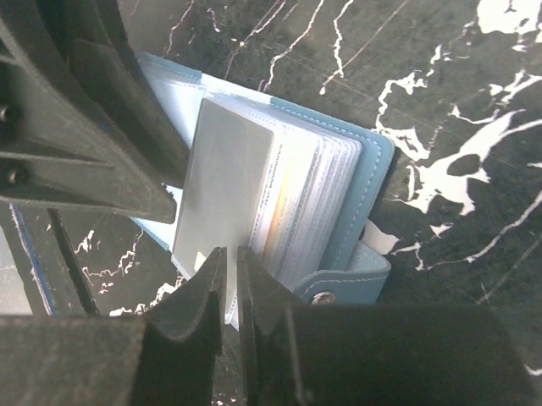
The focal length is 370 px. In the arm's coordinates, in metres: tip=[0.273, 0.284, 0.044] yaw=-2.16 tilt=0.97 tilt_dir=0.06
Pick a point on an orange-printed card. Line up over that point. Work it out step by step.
Orange-printed card: at (276, 206)
Where the gripper would land: (275, 239)
Error right in the picture ≈ 0.019 m
Error up in the picture ≈ 0.021 m
Picture right, in the arm's axes = (cos(yaw), sin(yaw)) = (cos(-2.16), sin(-2.16)) = (-0.556, -0.831)
Picture up, in the arm's axes = (-sin(yaw), cos(yaw)) = (0.831, -0.556)
Move = error right * picture right + error up * picture up = 0.019 * (-0.556, -0.831) + 0.021 * (0.831, -0.556) = (0.007, -0.027) m
Target = tip + move = (0.273, 0.284) + (0.007, -0.027) = (0.280, 0.257) m
Distance to move = sqrt(0.007^2 + (-0.027)^2) = 0.028 m
Already lined up (within 0.02 m)? 0.028 >= 0.02, so no
